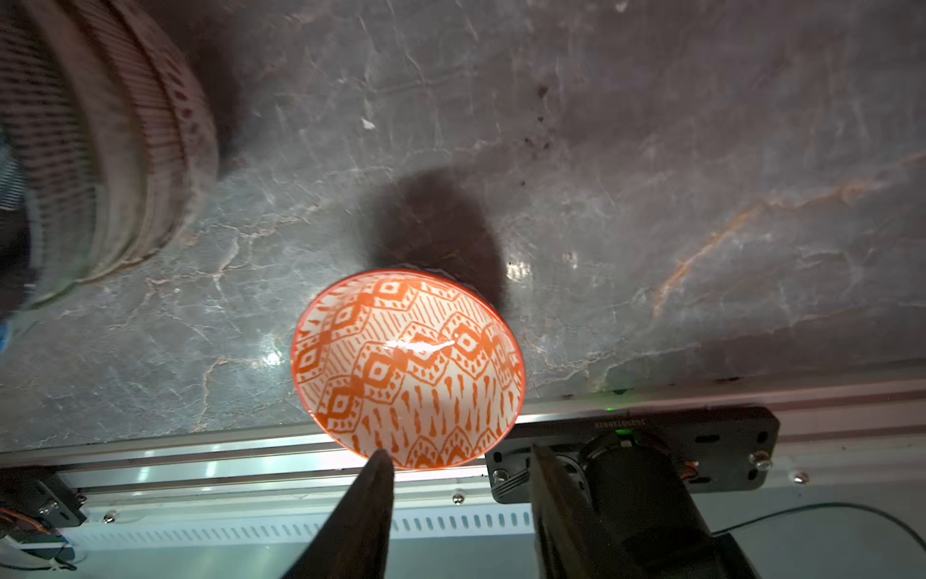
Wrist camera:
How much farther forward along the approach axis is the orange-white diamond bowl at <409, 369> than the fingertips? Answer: About 10.6 cm.
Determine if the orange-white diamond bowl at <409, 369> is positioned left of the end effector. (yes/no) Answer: Yes.
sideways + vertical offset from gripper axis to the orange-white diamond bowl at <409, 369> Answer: Left: 3.3 cm, down: 5.6 cm.
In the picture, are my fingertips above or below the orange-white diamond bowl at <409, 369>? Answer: Below.
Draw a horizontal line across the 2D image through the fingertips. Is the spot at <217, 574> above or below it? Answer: Below.
